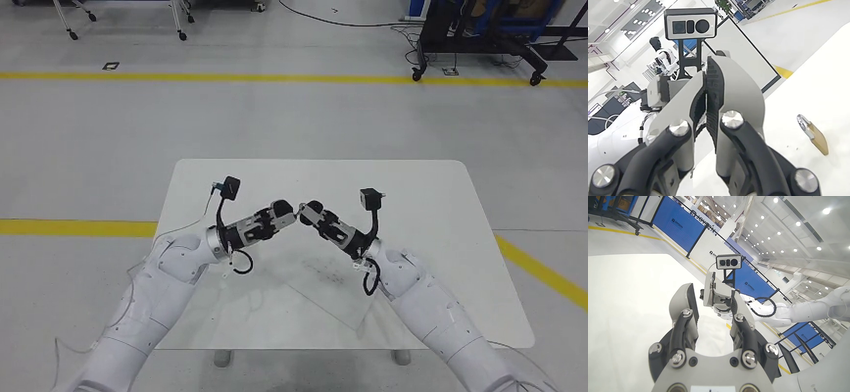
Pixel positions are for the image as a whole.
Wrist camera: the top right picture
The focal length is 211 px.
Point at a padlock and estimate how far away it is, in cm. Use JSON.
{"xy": [812, 134], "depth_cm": 30.1}
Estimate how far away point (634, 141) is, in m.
0.31
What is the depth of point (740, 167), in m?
0.08
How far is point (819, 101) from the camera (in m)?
0.40
